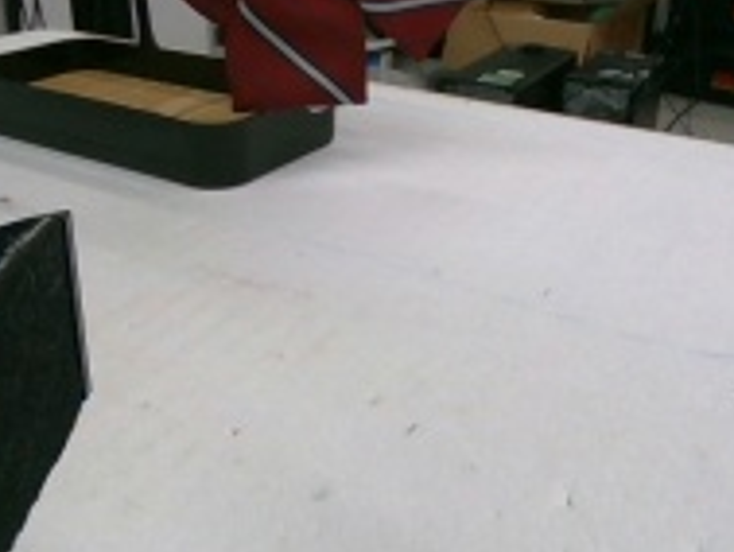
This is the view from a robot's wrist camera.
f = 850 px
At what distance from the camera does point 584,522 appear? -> It's roughly 7.5 in from the lens.
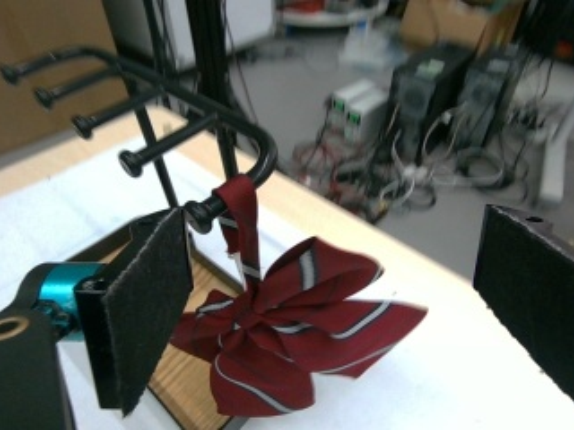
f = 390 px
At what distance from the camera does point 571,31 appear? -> It's roughly 82.2 in from the lens.
